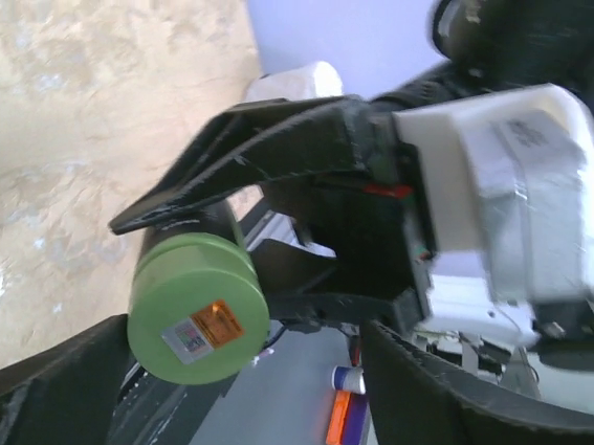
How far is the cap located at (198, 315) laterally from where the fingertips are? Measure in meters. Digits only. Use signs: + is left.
+0.015
